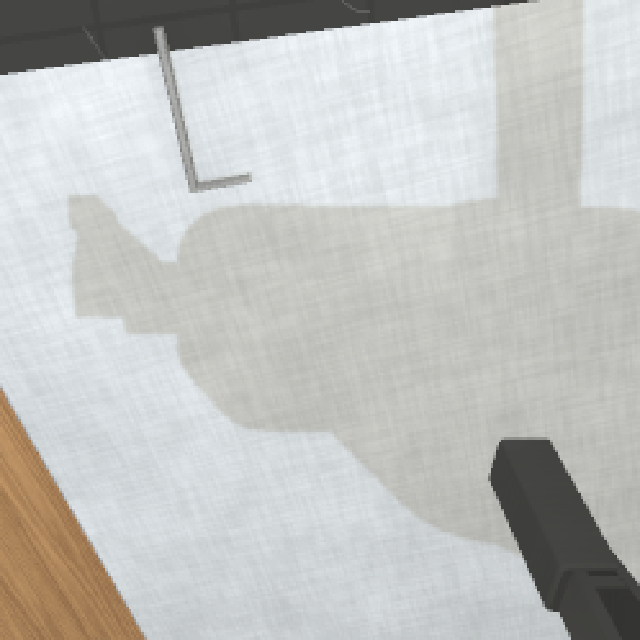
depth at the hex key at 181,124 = 22.3cm
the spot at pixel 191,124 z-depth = 22.6cm
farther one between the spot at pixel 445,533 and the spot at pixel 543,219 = the spot at pixel 445,533
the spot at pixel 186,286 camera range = 26.1cm
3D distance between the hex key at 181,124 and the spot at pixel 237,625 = 24.8cm
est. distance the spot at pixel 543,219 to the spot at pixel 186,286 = 11.9cm
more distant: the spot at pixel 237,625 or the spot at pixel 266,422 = the spot at pixel 237,625
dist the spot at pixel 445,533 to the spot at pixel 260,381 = 11.6cm
